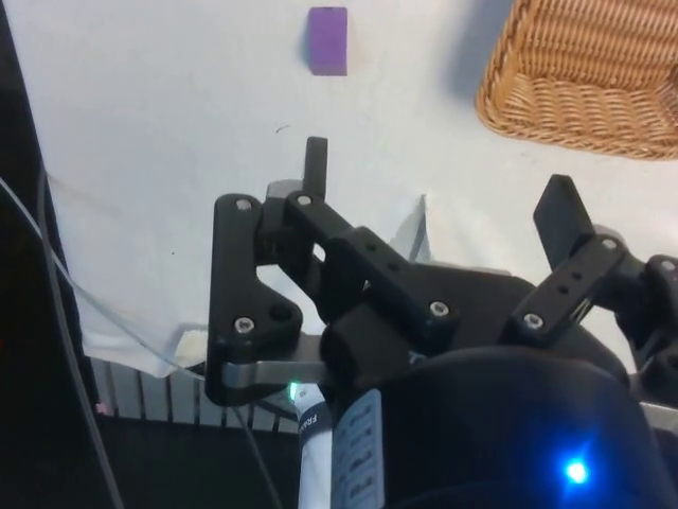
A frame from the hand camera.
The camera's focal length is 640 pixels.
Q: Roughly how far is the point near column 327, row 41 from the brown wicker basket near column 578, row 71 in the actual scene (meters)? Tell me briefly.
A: I get 0.204 metres.
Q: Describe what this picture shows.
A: A black robotic gripper hangs over a white-covered surface holding a small purple block and a brown wicker basket.
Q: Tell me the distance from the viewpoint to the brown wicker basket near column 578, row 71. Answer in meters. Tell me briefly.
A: I'd estimate 0.525 metres.
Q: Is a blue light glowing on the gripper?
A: Yes, it is.
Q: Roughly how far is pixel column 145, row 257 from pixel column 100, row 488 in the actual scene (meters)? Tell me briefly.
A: Somewhere around 0.532 metres.
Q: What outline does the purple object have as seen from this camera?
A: It looks roughly rectangular.
